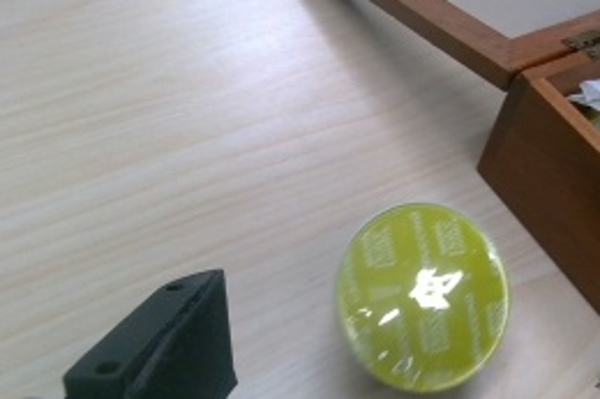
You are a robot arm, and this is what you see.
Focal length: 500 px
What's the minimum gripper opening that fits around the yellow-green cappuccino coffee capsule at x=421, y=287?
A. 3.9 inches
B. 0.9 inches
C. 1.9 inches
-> C.
